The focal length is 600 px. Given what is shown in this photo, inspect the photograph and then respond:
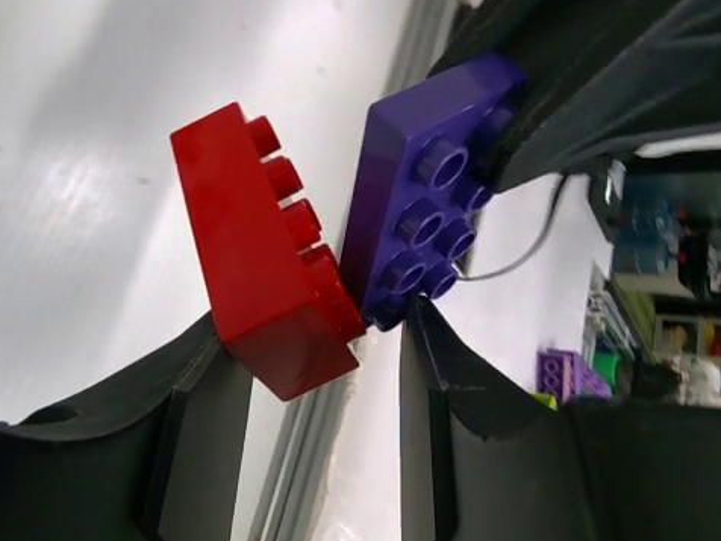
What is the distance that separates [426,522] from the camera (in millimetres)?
75

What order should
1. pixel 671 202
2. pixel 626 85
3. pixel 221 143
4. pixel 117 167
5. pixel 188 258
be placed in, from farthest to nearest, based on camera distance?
pixel 671 202 → pixel 188 258 → pixel 117 167 → pixel 221 143 → pixel 626 85

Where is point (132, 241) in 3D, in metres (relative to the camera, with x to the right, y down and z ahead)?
(-0.096, -0.012, 0.247)

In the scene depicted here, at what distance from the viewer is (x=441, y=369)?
0.096 m

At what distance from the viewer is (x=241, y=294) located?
113 millimetres

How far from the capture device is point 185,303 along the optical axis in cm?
27.2

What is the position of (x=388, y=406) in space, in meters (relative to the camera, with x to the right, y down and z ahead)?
(0.019, 0.092, 0.409)

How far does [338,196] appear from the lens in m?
0.365

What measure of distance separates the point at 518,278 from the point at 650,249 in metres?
4.048

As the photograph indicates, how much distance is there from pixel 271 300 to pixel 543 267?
1.999 feet

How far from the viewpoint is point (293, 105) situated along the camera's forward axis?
326 millimetres

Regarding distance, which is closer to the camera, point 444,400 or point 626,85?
point 444,400

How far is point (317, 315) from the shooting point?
0.369 ft

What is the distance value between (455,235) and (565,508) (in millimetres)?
92

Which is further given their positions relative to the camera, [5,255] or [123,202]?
[123,202]

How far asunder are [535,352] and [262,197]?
0.597 m

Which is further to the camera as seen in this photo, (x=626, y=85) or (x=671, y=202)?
(x=671, y=202)

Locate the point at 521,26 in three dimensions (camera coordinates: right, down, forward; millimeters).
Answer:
(30, -46, 111)

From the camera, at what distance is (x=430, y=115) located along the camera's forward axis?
98 mm

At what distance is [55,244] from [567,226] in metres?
0.650

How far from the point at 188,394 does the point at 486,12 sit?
84 mm

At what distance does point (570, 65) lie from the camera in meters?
0.098

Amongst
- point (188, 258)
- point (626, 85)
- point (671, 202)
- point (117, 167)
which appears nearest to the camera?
point (626, 85)
